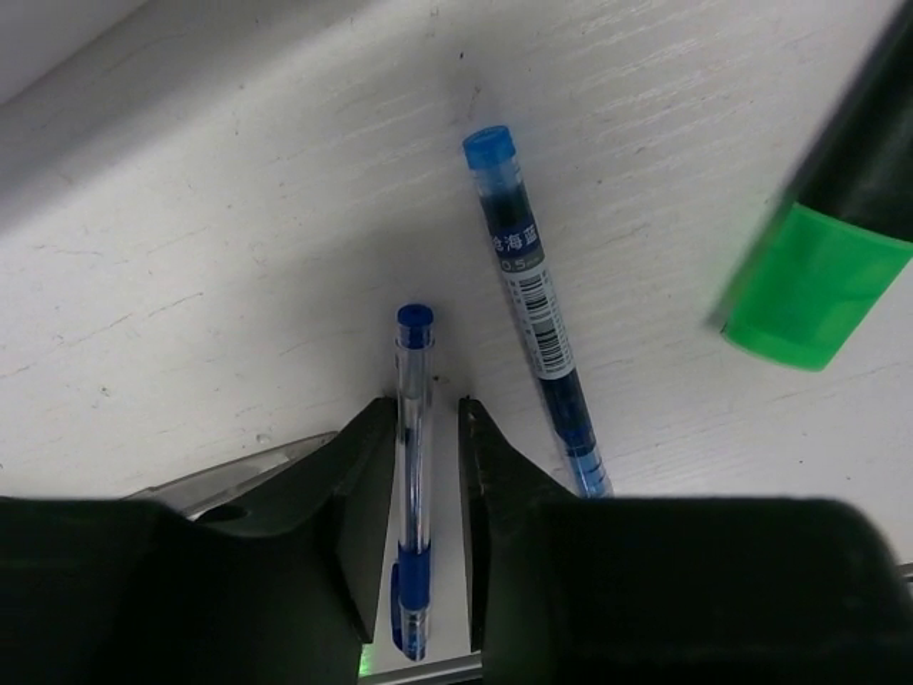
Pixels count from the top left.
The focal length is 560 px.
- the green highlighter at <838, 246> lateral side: Right
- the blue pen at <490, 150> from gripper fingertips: 71 mm
